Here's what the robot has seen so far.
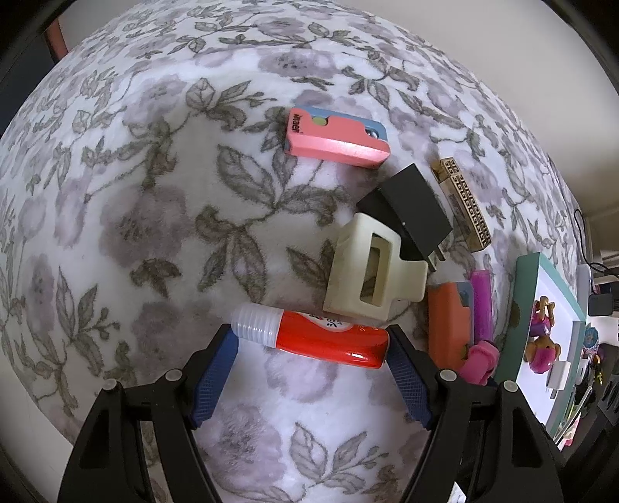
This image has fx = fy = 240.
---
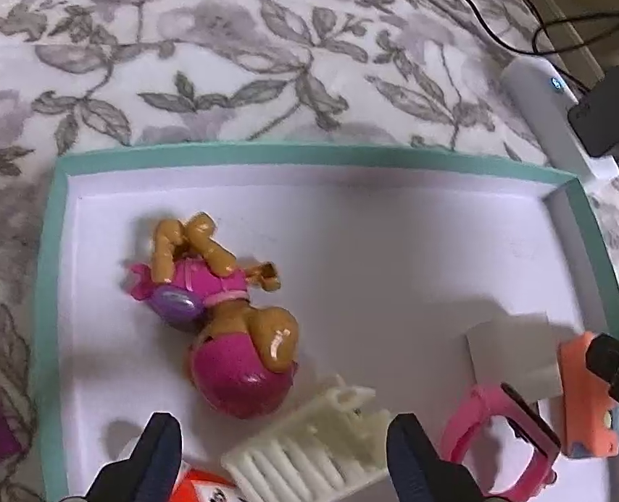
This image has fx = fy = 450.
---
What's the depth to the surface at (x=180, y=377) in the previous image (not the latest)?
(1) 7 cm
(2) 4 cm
1
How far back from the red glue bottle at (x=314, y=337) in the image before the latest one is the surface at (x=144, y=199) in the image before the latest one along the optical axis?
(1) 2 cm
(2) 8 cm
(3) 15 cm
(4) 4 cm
1
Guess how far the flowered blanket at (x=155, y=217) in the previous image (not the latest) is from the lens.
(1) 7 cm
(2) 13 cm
2
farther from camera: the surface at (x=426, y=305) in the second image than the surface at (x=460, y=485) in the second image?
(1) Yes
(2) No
1
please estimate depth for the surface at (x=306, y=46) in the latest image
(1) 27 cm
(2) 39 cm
1
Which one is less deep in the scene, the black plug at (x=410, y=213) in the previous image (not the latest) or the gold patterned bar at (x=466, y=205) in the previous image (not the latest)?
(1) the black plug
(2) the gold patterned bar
1
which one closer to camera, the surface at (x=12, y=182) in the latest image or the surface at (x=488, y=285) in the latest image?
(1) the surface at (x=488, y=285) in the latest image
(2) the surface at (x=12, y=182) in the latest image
2
